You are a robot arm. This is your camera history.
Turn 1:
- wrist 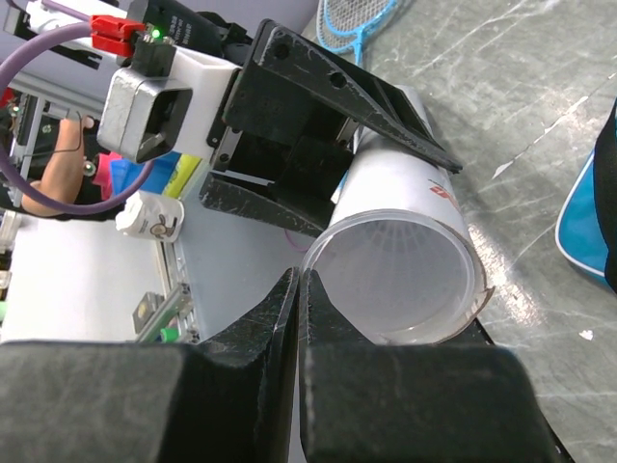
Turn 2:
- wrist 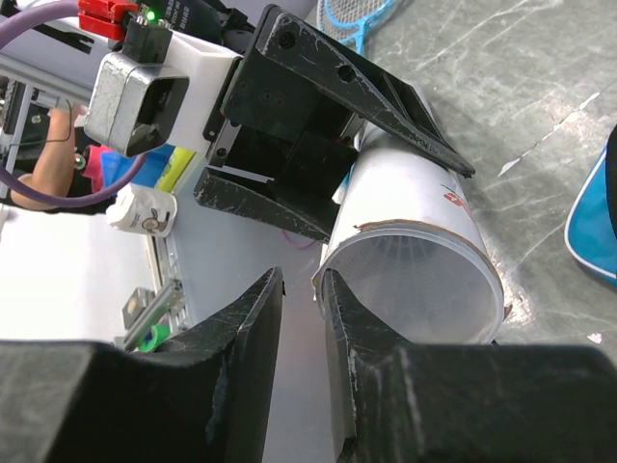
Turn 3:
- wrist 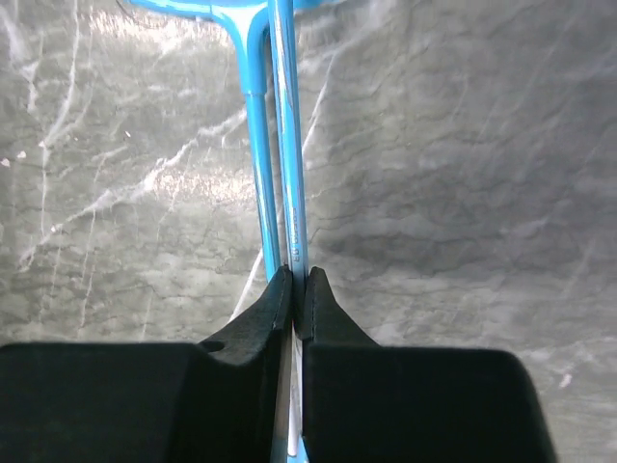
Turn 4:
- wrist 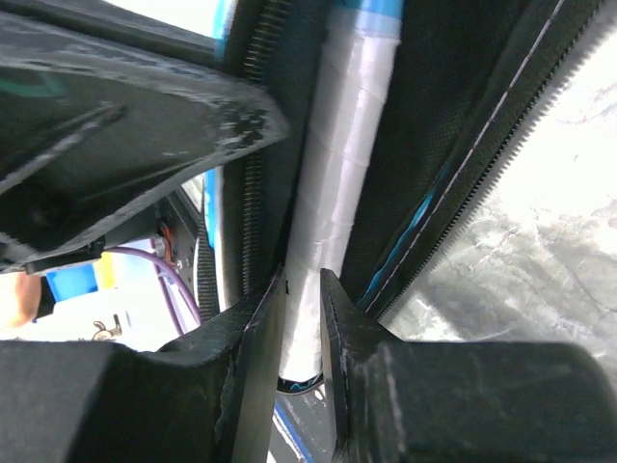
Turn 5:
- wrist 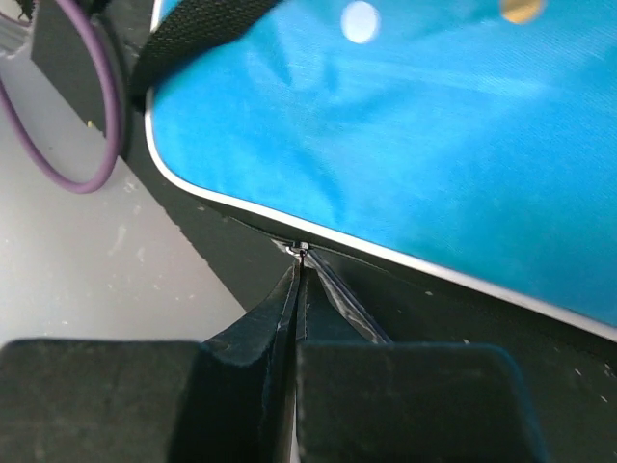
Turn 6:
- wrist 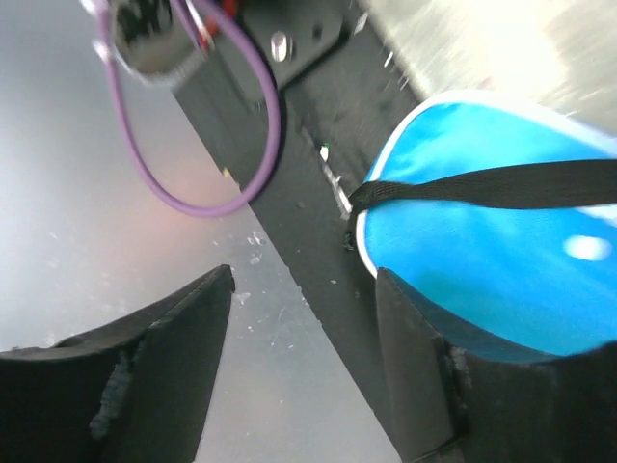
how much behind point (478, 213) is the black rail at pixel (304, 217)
approximately 2.4 inches
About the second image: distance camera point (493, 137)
approximately 16.2 inches
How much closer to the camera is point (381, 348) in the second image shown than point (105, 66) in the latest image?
7.5 inches
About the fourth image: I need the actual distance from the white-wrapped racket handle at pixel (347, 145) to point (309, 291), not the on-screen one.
approximately 2.5 inches
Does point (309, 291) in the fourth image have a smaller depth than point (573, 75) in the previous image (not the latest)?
no
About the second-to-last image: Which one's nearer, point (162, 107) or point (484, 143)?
point (484, 143)
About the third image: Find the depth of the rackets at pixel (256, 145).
approximately 5.5 inches
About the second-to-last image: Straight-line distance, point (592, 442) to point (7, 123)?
approximately 15.4 inches
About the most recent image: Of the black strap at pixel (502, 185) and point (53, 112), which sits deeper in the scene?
point (53, 112)
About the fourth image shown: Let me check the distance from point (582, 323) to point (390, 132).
approximately 3.5 inches
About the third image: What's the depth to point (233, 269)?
approximately 7.0 inches
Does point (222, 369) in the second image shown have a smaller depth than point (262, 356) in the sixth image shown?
yes
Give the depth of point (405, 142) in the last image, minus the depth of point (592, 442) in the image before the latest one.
1.7 inches
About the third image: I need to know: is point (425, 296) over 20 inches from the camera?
no
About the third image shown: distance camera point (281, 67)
approximately 4.6 inches
